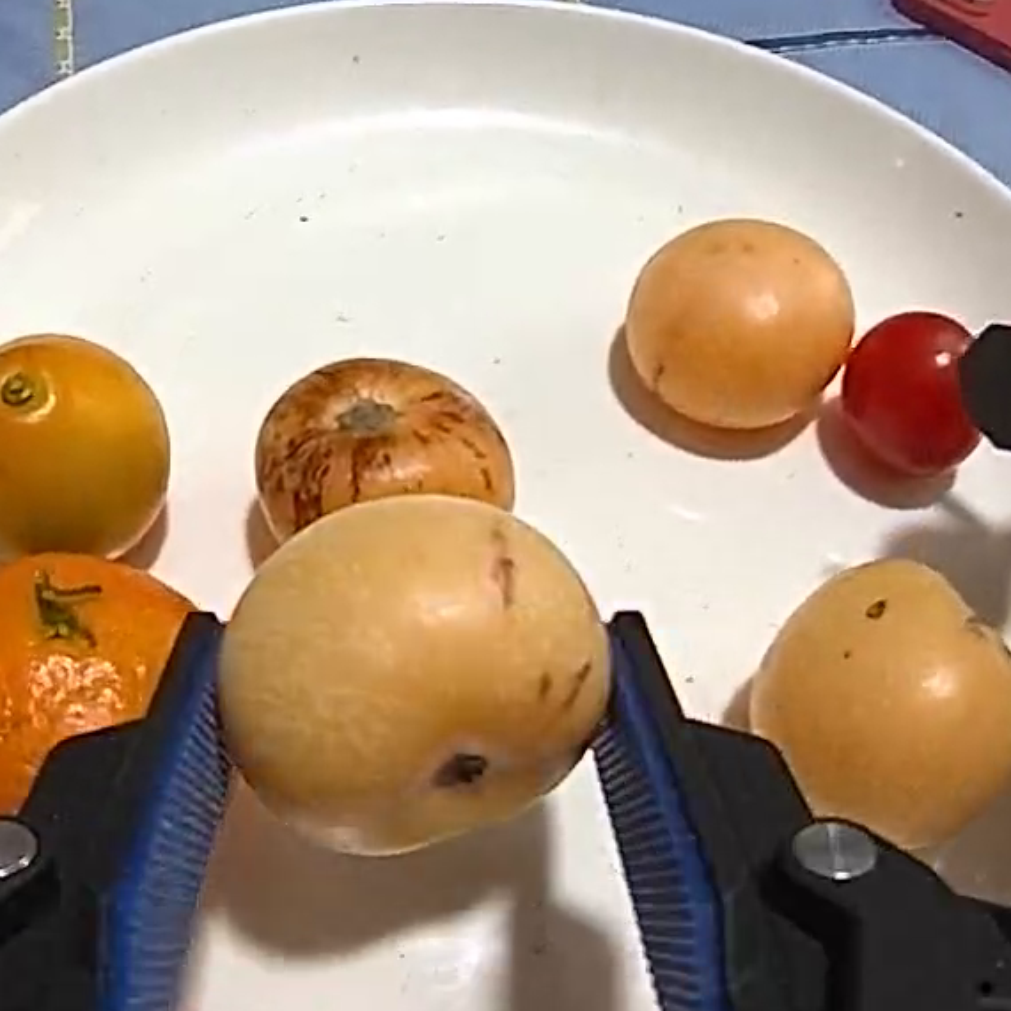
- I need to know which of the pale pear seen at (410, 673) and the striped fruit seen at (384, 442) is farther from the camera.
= striped fruit
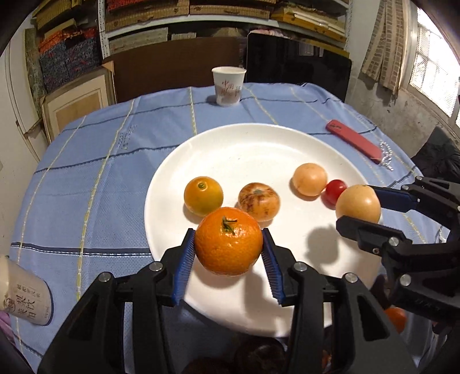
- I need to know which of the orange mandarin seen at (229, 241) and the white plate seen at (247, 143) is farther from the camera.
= white plate
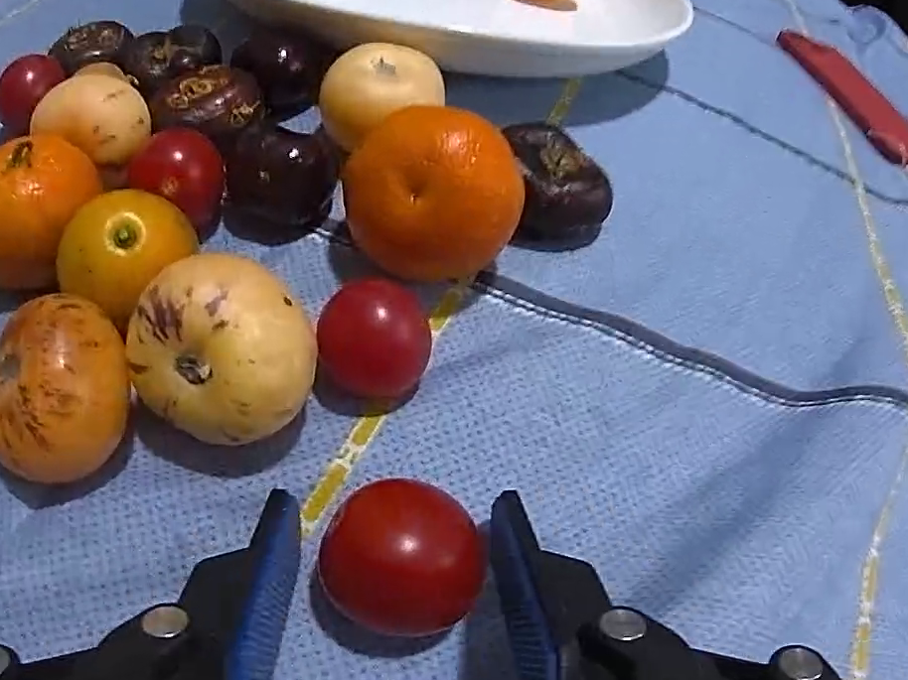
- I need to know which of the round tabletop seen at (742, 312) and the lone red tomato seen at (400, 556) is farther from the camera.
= round tabletop
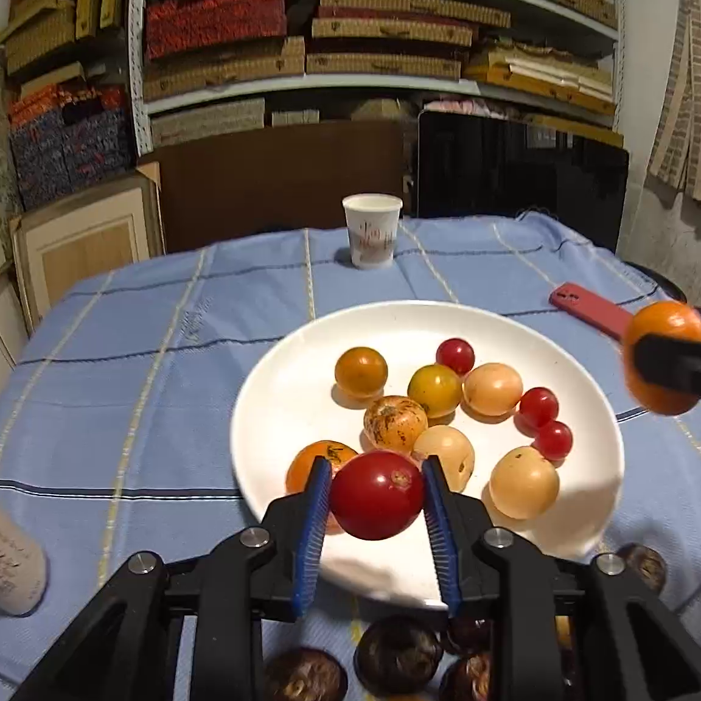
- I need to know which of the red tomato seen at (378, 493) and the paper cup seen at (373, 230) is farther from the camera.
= paper cup
